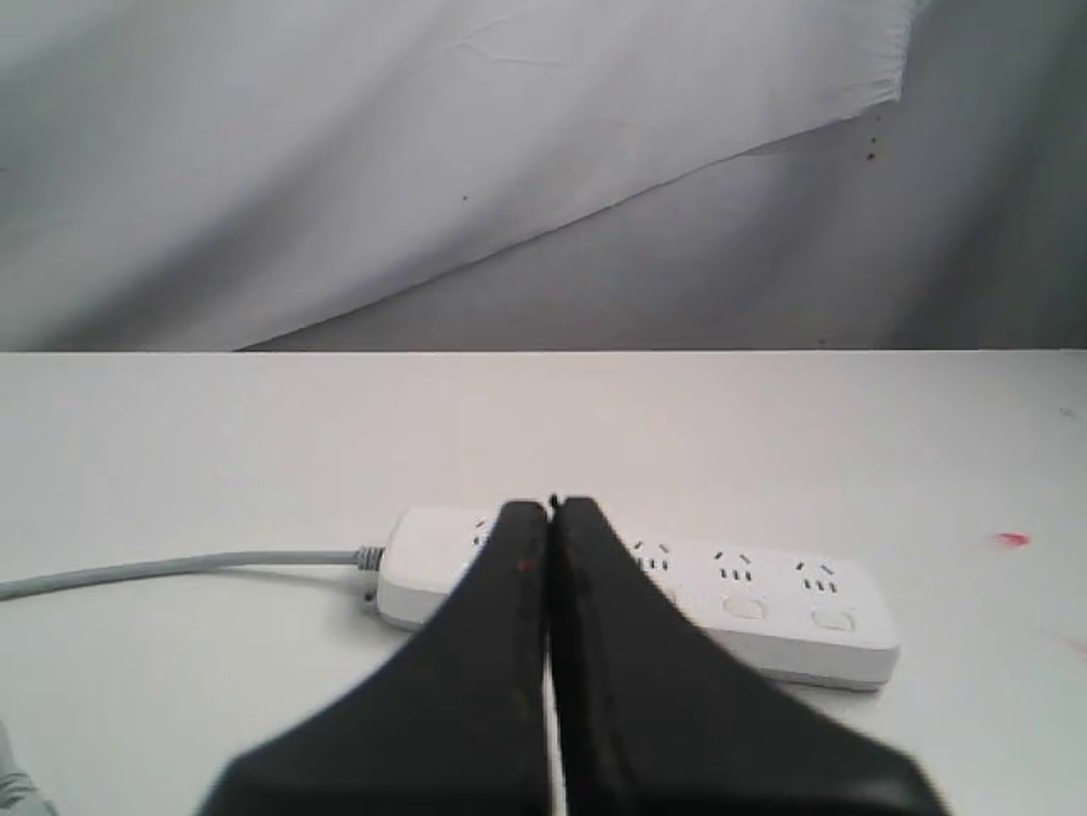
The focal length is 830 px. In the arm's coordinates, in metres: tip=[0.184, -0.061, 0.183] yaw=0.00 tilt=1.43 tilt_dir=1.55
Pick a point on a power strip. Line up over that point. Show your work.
Power strip: at (802, 616)
Spot straight below the gripper: below the image
Offset right in the image ~ 0.150 m
Offset up in the image ~ 0.201 m
Image right, in the arm's axes = (cos(yaw), sin(yaw)) = (cos(0.00), sin(0.00)) = (1.000, 0.000)
Image up, in the arm's axes = (-sin(yaw), cos(yaw)) = (0.000, 1.000)
Move = offset right * image right + offset up * image up = 0.150 * (1.000, 0.000) + 0.201 * (0.000, 1.000) = (0.150, 0.201) m
Target = tip + move = (0.184, -0.061) + (0.150, 0.201) = (0.334, 0.140) m
Distance to move = sqrt(0.150**2 + 0.201**2) = 0.251 m
Lined up to begin with (within 0.02 m)? 0.251 >= 0.02, so no
